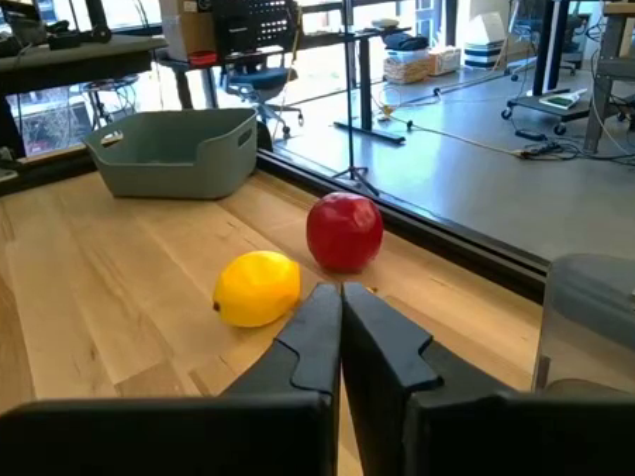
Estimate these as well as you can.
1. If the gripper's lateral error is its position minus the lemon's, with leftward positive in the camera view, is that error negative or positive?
negative
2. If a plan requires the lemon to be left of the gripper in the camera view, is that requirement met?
yes
